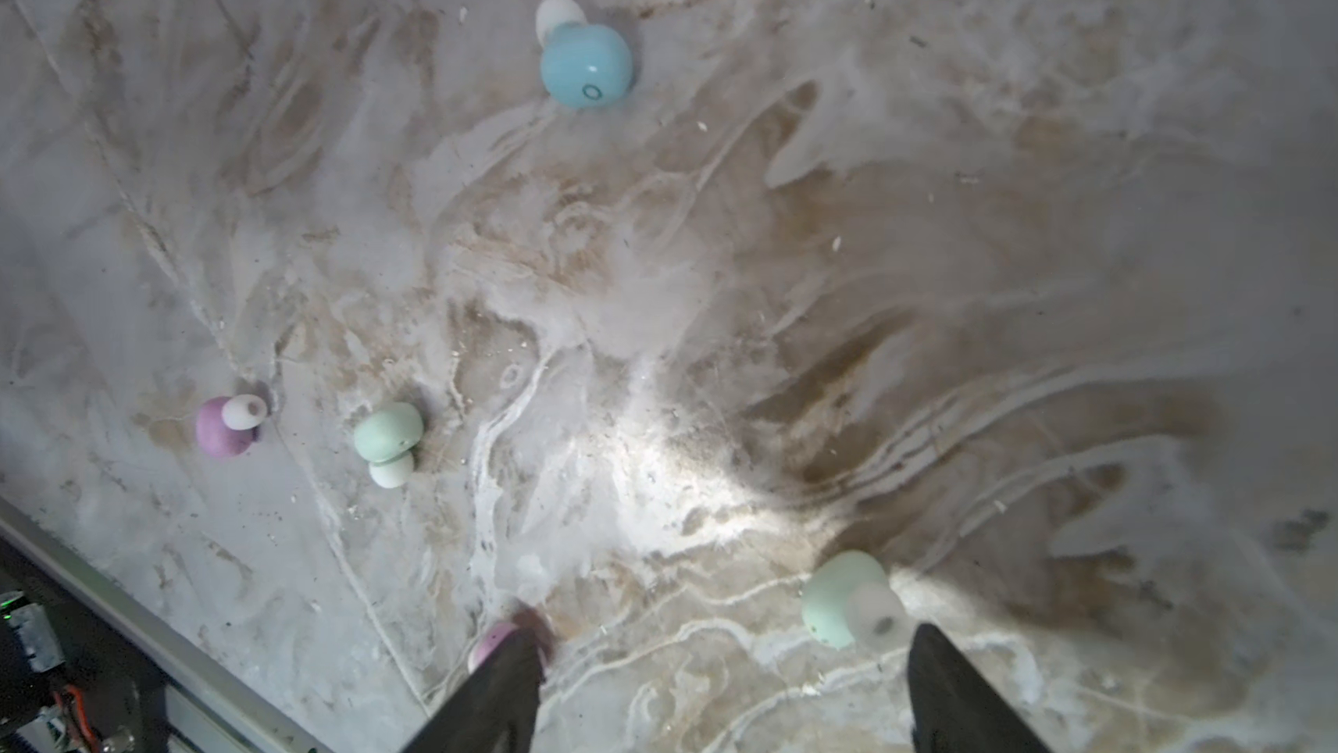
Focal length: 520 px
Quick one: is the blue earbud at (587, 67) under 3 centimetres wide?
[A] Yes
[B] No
A
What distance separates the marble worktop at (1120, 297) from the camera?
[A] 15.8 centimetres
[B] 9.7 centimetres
B
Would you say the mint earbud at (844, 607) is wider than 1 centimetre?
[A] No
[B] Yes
B
